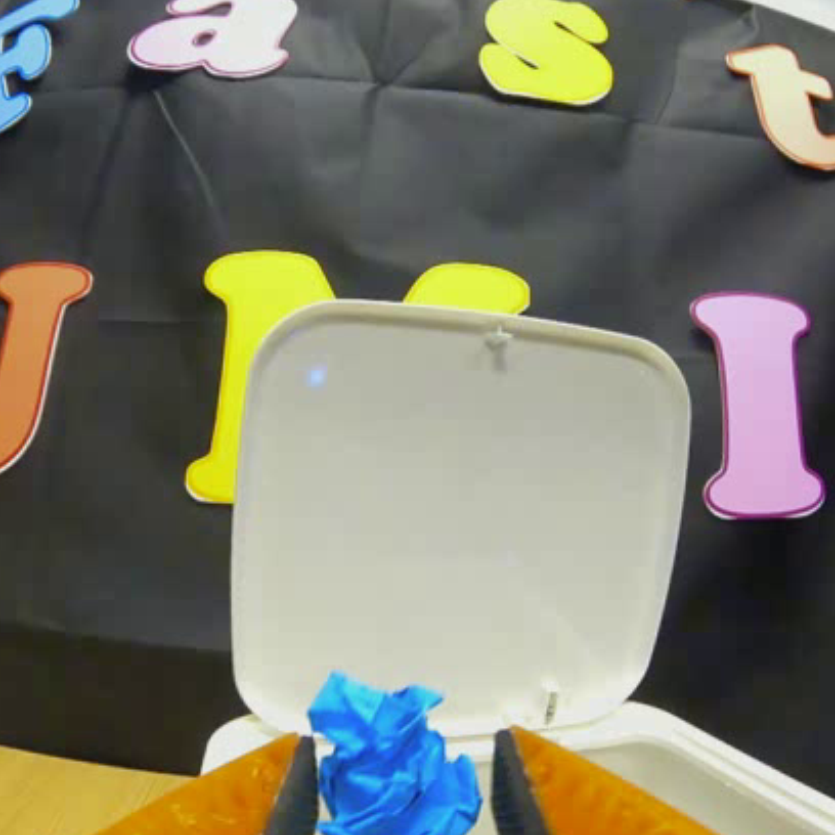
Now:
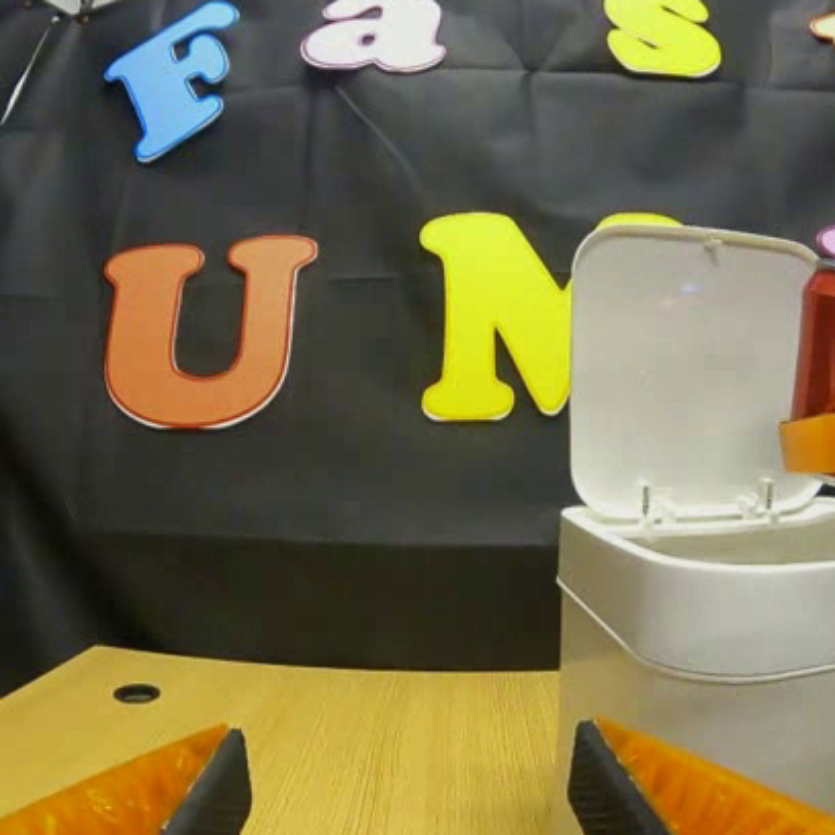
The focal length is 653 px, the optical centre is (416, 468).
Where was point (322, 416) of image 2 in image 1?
[75, 482]
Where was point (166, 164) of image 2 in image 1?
out of view
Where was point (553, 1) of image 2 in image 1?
[428, 8]
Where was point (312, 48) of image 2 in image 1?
[141, 45]
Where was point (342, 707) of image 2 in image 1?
[68, 826]
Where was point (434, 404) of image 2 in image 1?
[199, 480]
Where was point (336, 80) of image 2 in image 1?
[157, 84]
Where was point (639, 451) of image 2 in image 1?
[337, 638]
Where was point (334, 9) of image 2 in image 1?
[181, 3]
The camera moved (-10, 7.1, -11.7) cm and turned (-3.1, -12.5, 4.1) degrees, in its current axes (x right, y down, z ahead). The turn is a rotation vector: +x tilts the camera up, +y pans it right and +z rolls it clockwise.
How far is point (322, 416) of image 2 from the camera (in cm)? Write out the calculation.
In image 1: (75, 482)
Lens distortion: too large to triangulate
Estimated depth ≈ 75.0 cm
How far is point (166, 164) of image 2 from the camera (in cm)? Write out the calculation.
In image 1: out of view, so can't triangulate
Estimated depth ≈ 78.4 cm
